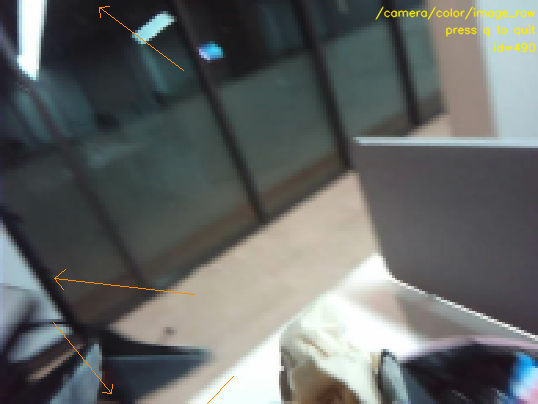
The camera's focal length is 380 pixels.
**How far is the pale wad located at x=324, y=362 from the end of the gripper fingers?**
2.2 centimeters

